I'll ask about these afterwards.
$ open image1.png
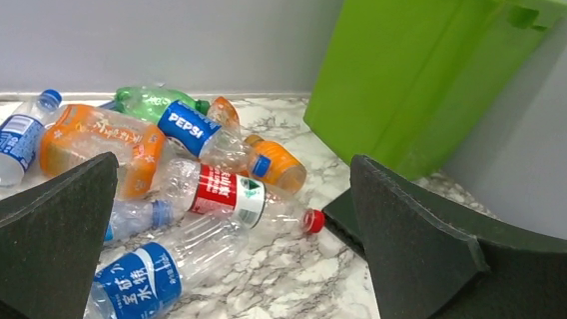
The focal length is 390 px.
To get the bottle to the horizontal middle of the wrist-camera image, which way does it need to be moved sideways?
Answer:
right
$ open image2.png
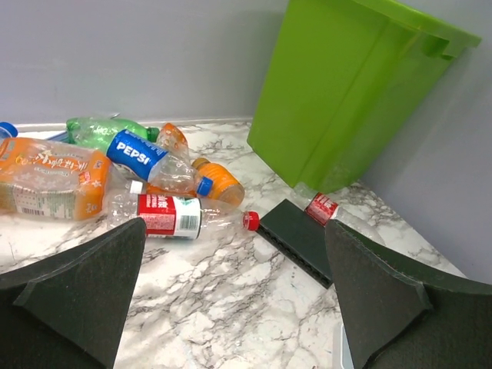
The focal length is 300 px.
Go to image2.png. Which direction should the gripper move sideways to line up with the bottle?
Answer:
left
